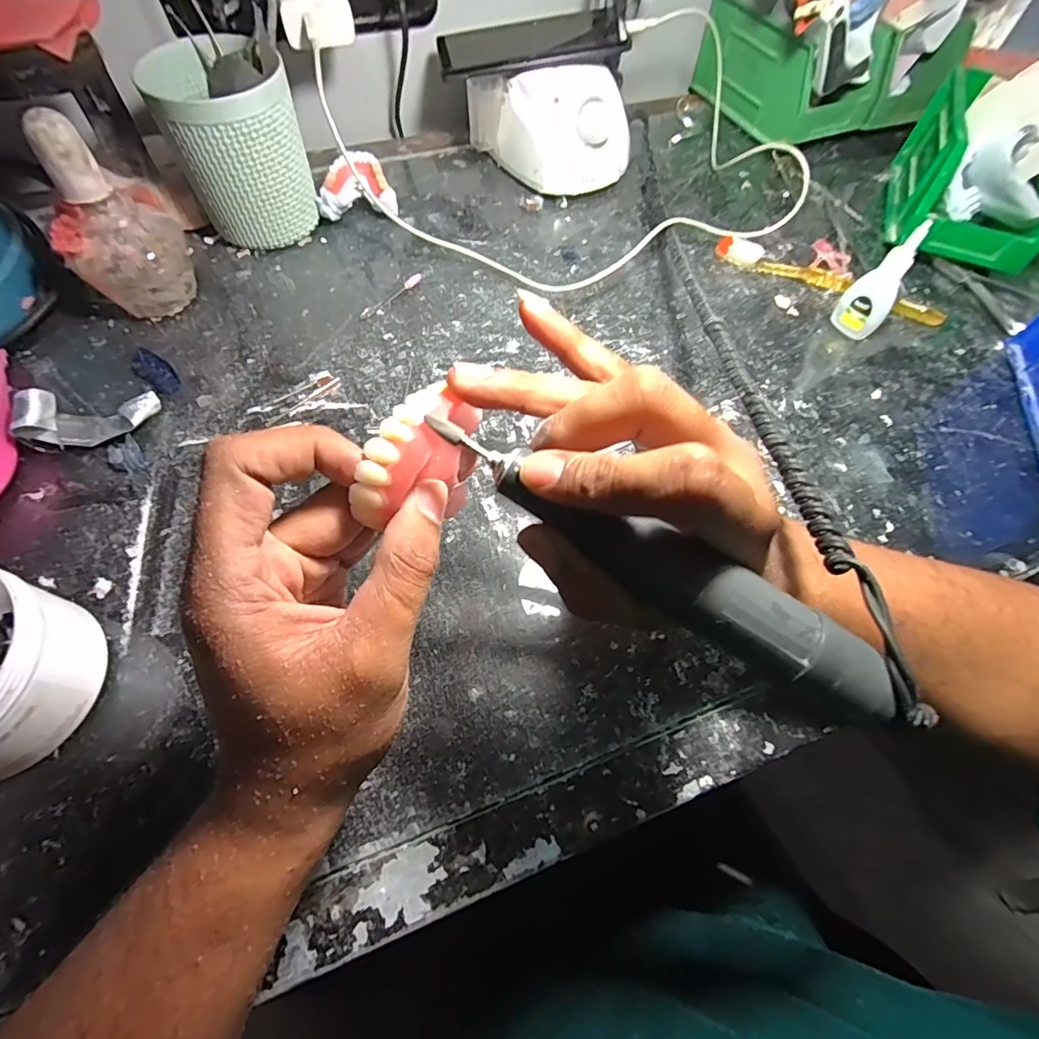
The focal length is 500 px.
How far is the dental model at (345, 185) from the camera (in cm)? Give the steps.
Opposite edges: (316, 200), (397, 200)
Physical size across the line of sight ≈ 6.9 cm
Size in the image = 397 - 316 = 81 px
Distance = focal length * physical size / size in the image = 500 * 6.9 / 81 = 42.6 cm
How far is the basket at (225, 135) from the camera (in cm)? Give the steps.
Opposite edges: (180, 39), (293, 245)
Physical size across the line of sight ≈ 17.9 cm
Size in the image = sqrt((293 - 180)^2 + (245 - 39)^2) = 235 px
Distance = focal length * physical size / size in the image = 500 * 17.9 / 235 = 38.1 cm
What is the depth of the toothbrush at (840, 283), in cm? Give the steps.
Opposite edges: (716, 247), (944, 317)
Physical size across the line of sight ≈ 20.0 cm
Size in the image = sqrt((944 - 716)^2 + (317 - 247)^2) = 239 px
Distance = focal length * physical size / size in the image = 500 * 20.0 / 239 = 41.8 cm
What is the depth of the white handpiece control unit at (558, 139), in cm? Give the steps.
Opposite edges: (470, 130), (629, 130)
Physical size across the line of sight ≈ 14.4 cm
Size in the image = 629 - 470 = 159 px
Distance = focal length * physical size / size in the image = 500 * 14.4 / 159 = 45.3 cm
